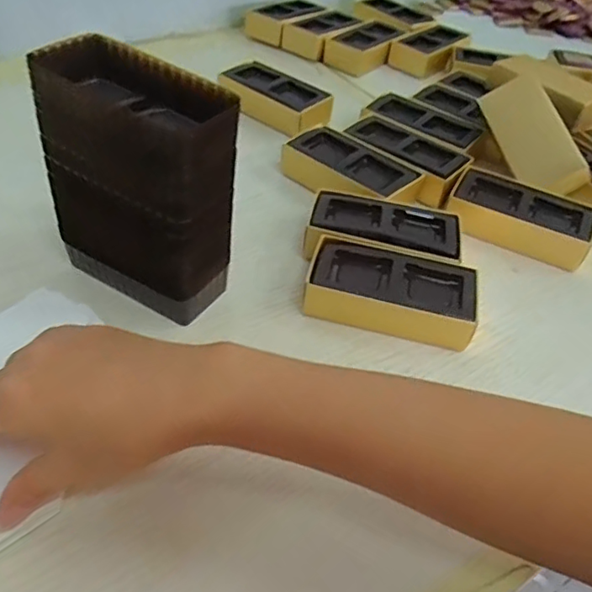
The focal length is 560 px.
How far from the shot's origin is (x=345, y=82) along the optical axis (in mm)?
693

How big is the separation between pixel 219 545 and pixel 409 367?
16.3 cm

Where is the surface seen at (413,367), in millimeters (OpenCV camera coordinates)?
(77, 47, 371)

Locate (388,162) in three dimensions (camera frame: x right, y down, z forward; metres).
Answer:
(0.081, -0.117, 0.497)

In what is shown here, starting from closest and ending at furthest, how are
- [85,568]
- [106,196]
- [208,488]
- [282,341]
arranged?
1. [85,568]
2. [208,488]
3. [106,196]
4. [282,341]

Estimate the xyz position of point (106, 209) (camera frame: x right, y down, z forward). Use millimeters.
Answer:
(-116, -53, 345)

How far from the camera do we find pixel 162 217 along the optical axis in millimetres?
323

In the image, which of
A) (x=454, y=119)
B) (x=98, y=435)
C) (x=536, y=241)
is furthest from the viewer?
(x=454, y=119)

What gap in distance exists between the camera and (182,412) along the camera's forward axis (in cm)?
23.5

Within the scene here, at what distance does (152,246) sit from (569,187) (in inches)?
15.28

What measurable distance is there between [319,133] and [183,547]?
0.379 m

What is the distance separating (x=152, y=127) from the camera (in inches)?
11.32

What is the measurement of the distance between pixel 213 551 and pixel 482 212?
1.071 feet

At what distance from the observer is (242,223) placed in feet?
1.568

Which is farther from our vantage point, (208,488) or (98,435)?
(208,488)

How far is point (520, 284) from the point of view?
448mm

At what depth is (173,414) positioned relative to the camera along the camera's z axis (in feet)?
0.771

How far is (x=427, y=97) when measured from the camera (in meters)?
0.606

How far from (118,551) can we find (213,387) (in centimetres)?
10.9

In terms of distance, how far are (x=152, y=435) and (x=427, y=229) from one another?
0.929 ft

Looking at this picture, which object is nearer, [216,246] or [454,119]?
[216,246]

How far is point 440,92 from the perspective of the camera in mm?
604
